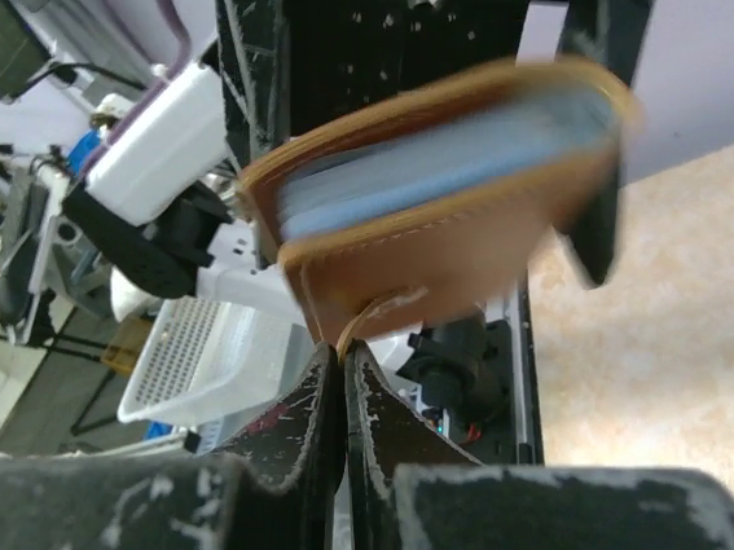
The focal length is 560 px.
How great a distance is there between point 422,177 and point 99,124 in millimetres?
1378

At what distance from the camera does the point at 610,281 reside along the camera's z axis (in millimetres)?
595

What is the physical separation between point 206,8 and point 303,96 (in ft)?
1.69

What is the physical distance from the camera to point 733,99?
24.66 inches

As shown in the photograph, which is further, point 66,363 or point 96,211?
point 66,363

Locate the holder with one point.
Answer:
(431,263)

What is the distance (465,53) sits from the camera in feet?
0.62

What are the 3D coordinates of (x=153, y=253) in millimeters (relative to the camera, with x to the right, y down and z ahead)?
(-178, -18, 461)

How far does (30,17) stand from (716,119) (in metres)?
0.80

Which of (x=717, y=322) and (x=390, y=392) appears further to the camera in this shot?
(x=717, y=322)

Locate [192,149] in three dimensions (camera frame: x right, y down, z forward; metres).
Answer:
(-0.118, -0.085, 0.375)

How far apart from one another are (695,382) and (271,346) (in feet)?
1.73

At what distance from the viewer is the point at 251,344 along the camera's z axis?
755mm

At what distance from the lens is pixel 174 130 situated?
363 millimetres

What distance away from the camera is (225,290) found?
19.73 inches

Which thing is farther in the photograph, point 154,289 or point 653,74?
point 653,74

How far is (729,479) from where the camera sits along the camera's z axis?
42.1 cm

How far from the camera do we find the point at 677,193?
0.61 metres
